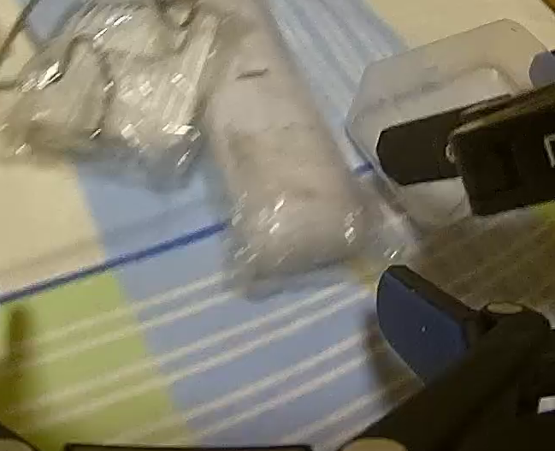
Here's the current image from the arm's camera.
Is the spot at pixel (291, 340) or is the spot at pixel (552, 218) the farther one from the camera?
1: the spot at pixel (291, 340)
2: the spot at pixel (552, 218)
-> 2
Is the spot at pixel (156, 59) or is the spot at pixel (110, 346) the farther one from the camera?
1: the spot at pixel (110, 346)
2: the spot at pixel (156, 59)
-> 2
Quick check: how far is the spot at pixel (110, 346) from the spot at pixel (552, 218)?
1: 33.5cm
2: 16.0cm
3: 70.3cm
-> 2
How far into the scene is the spot at pixel (277, 330), counting from the camera?
1: 38.7cm
2: 18.3cm
-> 2
